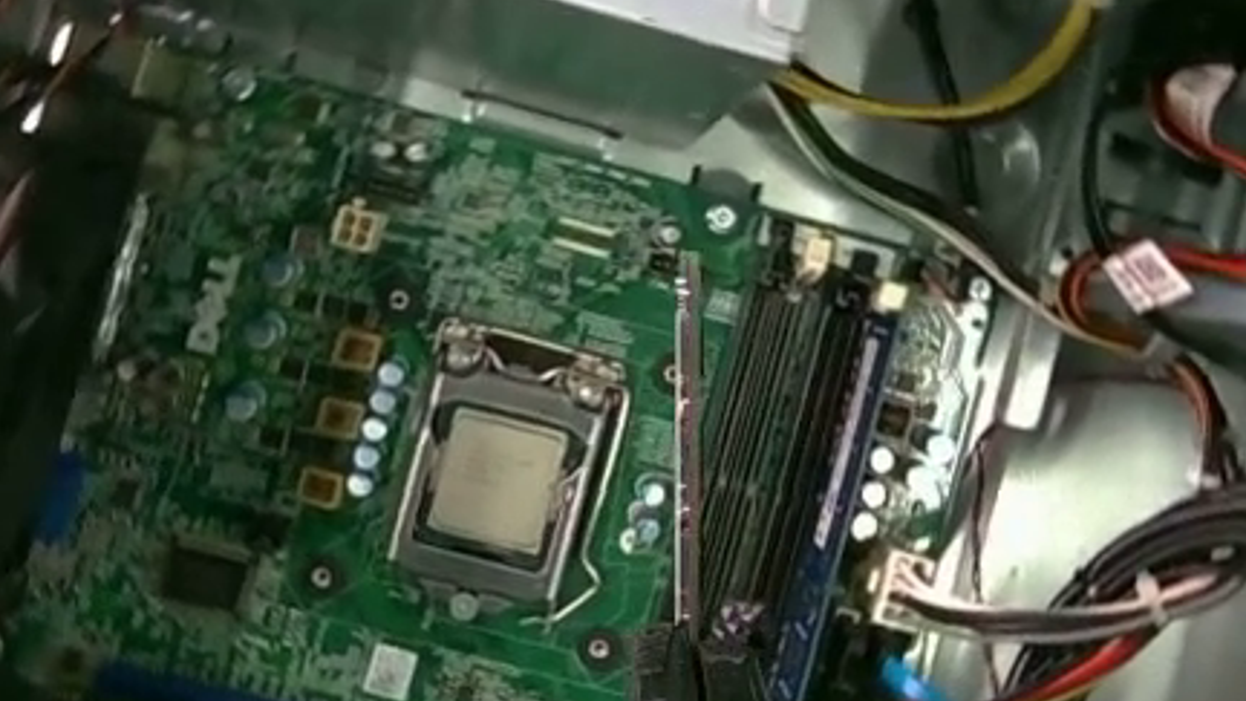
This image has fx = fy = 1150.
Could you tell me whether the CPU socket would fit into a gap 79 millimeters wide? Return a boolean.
True
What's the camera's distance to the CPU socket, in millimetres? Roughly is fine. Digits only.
298
